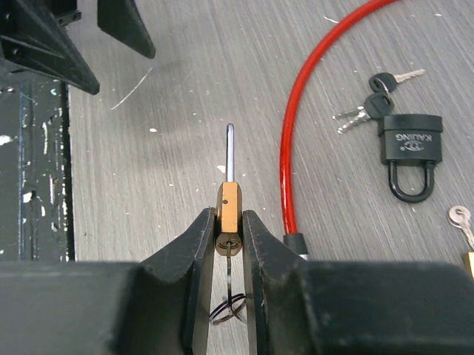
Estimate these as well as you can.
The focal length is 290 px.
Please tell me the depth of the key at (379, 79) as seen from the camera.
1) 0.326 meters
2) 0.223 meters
1

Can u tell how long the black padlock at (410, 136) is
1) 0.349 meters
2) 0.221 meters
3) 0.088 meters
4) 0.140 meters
3

